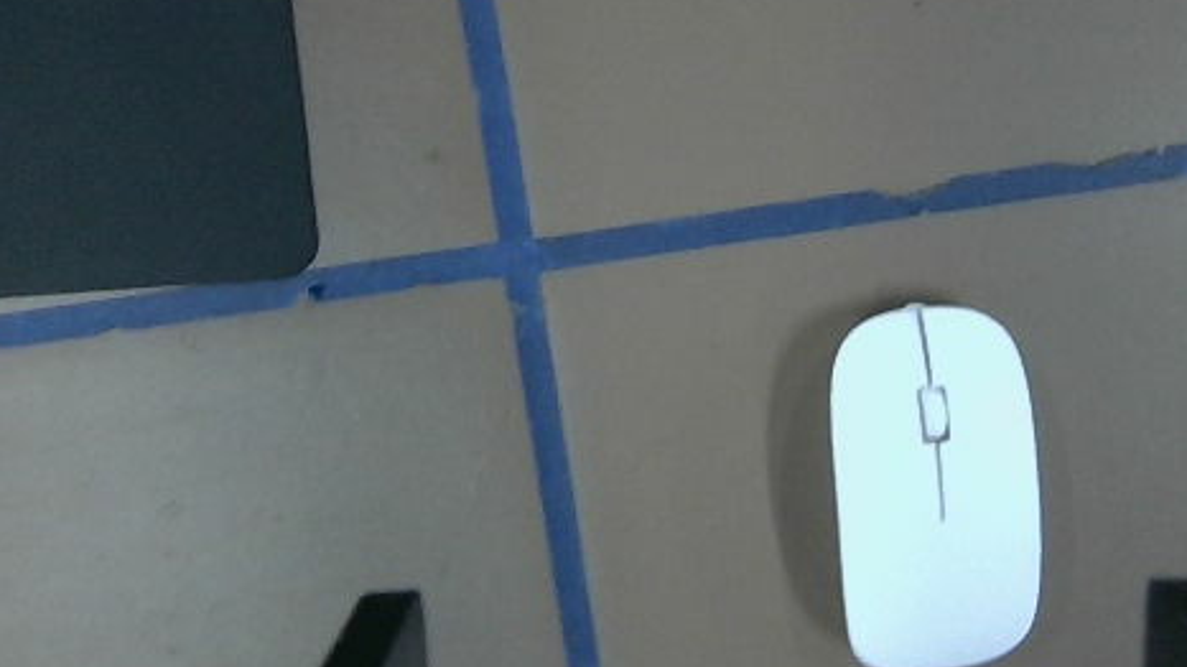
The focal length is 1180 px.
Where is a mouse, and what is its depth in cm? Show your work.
Position in the image: (936, 484)
Edge pixels: (837, 495), (1038, 479)
Size in the image = √((1038 - 837)² + (495 - 479)²) = 202 px
Actual size ≈ 5.6 cm
Distance = focal length · actual size / size in the image = 1180 · 5.6 / 202 = 32.7 cm
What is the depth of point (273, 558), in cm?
34.8
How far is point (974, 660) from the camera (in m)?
0.35
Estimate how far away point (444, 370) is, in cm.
34.1
